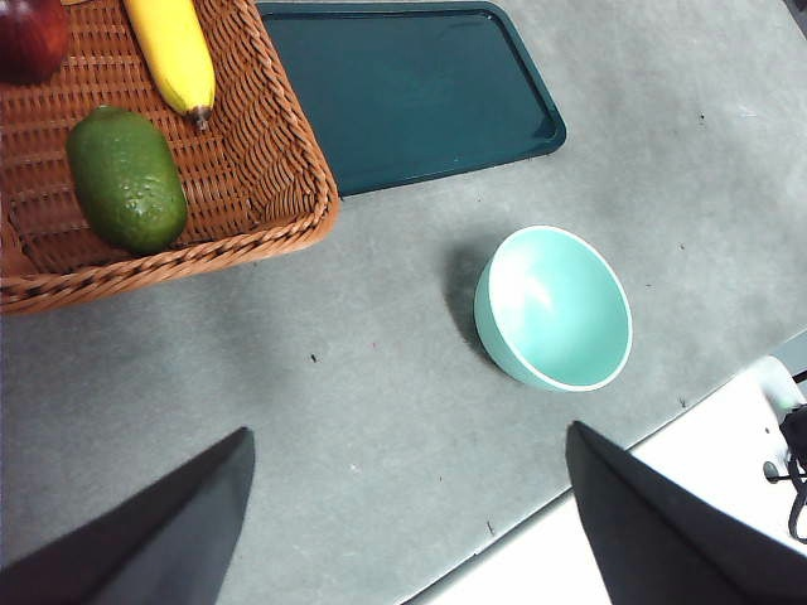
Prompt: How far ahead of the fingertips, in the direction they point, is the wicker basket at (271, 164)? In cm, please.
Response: The wicker basket at (271, 164) is 25.9 cm ahead.

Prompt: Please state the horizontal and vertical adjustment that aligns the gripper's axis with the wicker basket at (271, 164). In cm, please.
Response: To line the gripper up with the wicker basket at (271, 164) in its own frame, it should move 8.9 cm to the left and 2.7 cm up.

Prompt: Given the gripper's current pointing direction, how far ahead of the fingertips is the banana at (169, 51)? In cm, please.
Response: 26.8 cm more.

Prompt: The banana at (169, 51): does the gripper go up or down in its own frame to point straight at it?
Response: In the tool frame, pointing straight at the banana at (169, 51) requires the gripper to move up.

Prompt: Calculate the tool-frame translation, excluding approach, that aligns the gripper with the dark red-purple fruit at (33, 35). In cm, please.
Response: It's 20.2 cm to the left and 9.8 cm up in the gripper's frame.

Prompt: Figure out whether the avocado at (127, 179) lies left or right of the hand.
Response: Left for the avocado at (127, 179).

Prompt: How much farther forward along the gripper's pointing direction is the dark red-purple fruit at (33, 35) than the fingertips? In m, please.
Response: 0.227 m ahead.

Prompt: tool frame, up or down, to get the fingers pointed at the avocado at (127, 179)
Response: For pointing at the avocado at (127, 179), the required vertical shift in gripper coordinates is up.

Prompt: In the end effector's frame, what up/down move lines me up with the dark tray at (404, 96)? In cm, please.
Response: The TCP, moving up or down in the gripper's frame to center on the dark tray at (404, 96), needs to go 6.5 cm up.

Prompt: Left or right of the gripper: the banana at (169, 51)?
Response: My answer: left.

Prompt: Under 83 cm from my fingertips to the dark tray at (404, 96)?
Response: Yep

